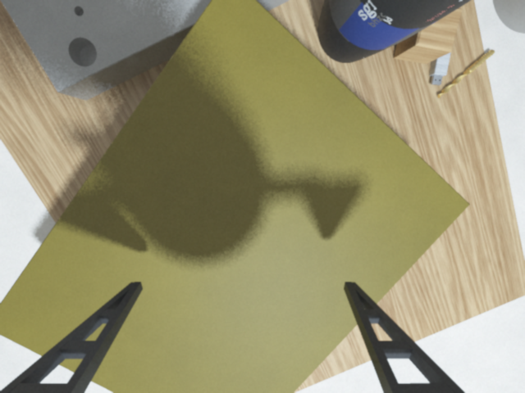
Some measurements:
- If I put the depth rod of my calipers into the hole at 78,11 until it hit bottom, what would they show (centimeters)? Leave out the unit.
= 0.5
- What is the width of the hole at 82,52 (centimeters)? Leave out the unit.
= 1.7
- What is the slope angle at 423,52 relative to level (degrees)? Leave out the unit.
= 90
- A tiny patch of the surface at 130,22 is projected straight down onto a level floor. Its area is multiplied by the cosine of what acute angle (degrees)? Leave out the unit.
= 0
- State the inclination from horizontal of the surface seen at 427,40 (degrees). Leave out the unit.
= 1
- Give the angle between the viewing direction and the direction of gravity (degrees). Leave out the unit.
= 12
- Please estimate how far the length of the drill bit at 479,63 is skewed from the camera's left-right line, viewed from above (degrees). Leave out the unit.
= 41
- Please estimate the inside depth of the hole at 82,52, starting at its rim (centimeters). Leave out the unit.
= 1.1
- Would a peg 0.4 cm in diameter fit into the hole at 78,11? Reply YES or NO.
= YES
